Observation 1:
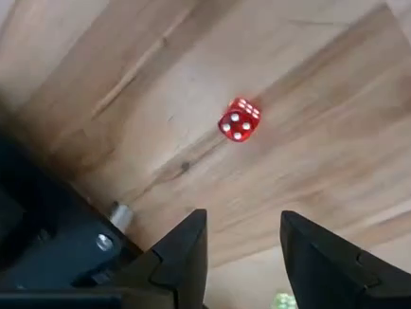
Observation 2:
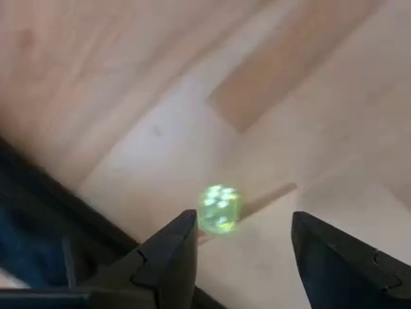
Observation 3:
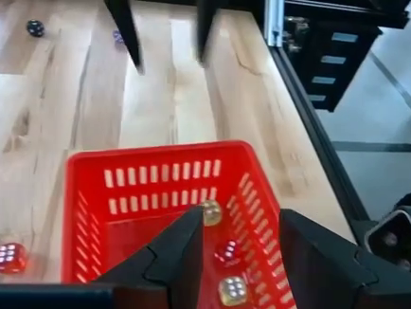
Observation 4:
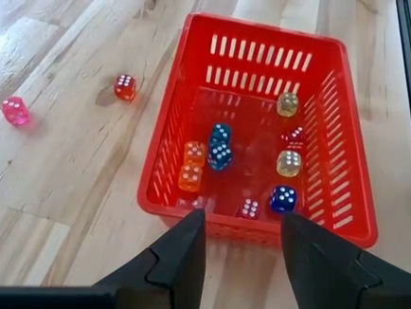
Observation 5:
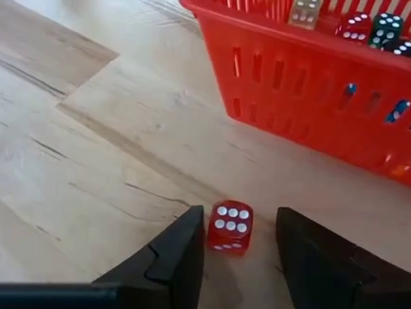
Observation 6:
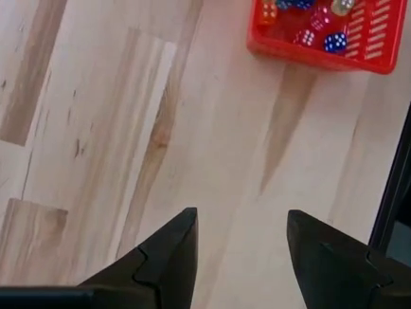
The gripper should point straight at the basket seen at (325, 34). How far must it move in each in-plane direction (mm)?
right by 87; up by 78
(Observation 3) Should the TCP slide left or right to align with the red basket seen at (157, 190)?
left
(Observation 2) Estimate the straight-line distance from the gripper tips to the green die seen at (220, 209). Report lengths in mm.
12
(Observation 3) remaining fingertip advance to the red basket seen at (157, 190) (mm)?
96
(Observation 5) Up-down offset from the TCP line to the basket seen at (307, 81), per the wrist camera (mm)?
up by 50
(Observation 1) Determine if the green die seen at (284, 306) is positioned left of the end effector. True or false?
false
